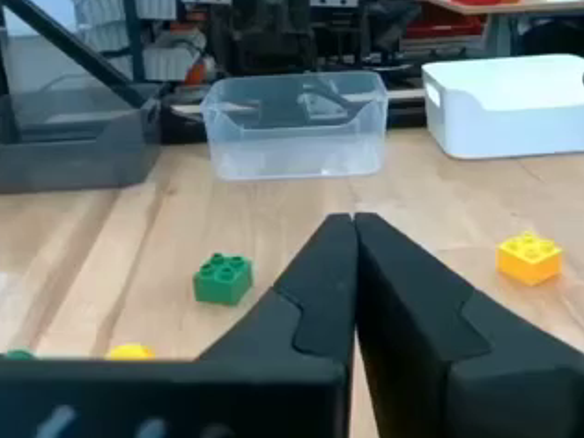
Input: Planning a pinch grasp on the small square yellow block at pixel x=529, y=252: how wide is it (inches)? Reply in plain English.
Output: The small square yellow block at pixel x=529, y=252 is approximately 1.6 inches in width.
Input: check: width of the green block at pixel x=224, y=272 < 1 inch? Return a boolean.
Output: False
